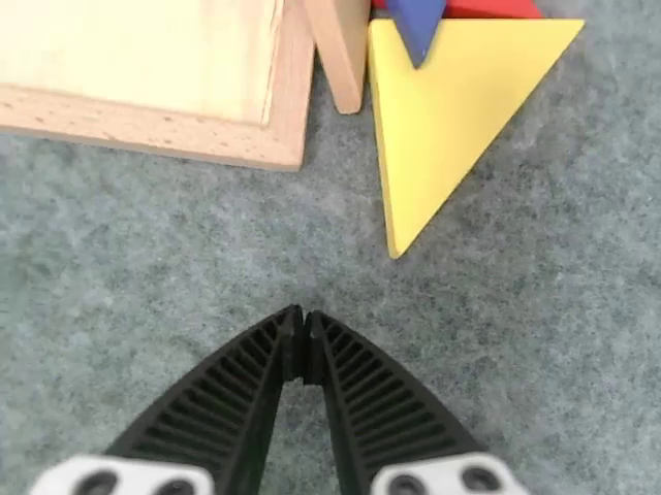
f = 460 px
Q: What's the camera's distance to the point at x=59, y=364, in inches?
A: roughly 4.9 in
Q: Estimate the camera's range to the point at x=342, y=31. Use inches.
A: roughly 4.5 in
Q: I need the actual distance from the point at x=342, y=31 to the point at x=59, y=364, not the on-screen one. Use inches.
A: roughly 4.4 in
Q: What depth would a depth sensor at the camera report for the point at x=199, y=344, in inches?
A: roughly 5.1 in
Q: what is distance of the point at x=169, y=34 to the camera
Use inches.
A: roughly 5.2 in
